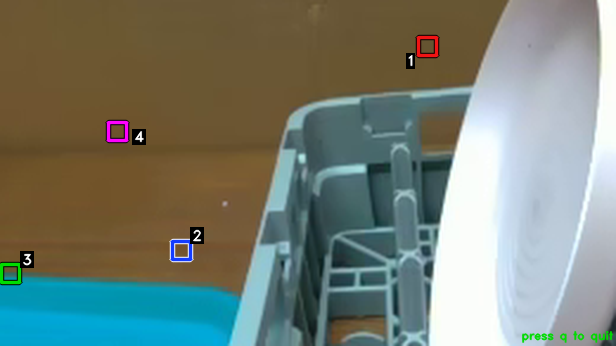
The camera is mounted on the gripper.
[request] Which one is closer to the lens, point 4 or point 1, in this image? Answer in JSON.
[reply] {"value": "point 1"}
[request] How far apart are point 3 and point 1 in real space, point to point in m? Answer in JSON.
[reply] {"value_m": 0.345}
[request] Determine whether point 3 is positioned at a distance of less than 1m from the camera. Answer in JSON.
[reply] {"value": true}
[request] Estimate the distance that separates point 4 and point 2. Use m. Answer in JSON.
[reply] {"value_m": 0.206}
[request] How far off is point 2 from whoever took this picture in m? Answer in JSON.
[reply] {"value_m": 0.522}
